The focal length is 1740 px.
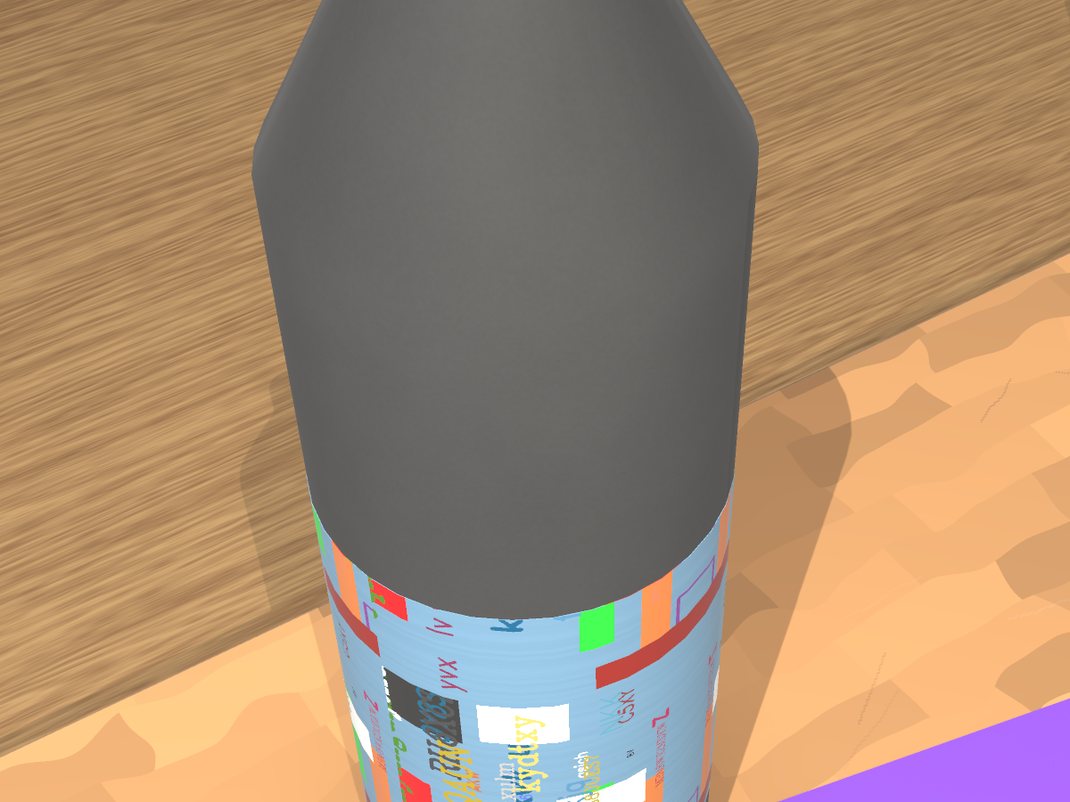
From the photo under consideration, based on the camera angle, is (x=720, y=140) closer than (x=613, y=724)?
Yes

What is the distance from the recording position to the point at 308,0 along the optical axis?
2070 mm

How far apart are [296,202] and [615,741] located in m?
0.143

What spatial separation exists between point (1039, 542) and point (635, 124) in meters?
0.313

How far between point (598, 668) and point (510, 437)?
0.071m

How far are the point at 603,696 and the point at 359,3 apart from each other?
0.152m

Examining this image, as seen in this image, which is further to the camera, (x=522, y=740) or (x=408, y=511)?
(x=522, y=740)

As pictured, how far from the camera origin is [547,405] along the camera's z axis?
28.7 cm

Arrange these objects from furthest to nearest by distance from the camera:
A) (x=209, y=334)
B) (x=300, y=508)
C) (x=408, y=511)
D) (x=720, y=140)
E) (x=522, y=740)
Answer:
(x=209, y=334), (x=300, y=508), (x=522, y=740), (x=408, y=511), (x=720, y=140)

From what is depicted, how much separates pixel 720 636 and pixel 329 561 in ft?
0.300

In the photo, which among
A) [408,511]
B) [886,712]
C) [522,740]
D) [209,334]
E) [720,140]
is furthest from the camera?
[209,334]

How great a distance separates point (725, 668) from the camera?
0.507 m

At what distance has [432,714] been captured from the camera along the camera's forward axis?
0.358 metres

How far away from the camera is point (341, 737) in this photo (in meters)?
0.494

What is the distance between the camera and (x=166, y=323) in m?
1.682

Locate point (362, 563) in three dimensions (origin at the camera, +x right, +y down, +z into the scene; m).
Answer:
(-0.033, 0.031, 0.335)

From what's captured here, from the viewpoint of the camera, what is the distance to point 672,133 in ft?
0.903

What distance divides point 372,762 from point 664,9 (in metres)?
0.198

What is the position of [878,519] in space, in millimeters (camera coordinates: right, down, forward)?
(108, 37, 545)

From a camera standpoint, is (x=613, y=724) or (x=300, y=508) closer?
(x=613, y=724)

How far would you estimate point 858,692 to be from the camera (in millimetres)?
500

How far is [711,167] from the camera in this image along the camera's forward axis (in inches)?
11.12

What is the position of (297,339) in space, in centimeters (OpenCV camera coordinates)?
(-4.1, -1.1, 30.3)
